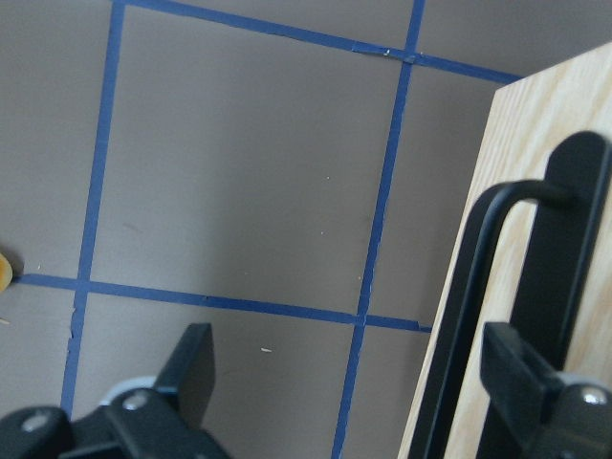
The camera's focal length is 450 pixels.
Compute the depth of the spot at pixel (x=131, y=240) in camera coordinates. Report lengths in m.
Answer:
about 0.372 meters
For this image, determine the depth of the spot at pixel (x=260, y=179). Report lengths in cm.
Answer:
about 38.0 centimeters
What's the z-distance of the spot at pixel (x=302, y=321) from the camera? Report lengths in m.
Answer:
about 0.395 meters
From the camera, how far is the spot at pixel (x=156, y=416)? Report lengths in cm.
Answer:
about 9.5 centimeters
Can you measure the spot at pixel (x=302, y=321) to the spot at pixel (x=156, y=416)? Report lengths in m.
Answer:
about 0.304 meters
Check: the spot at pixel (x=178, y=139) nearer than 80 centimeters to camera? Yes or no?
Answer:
yes
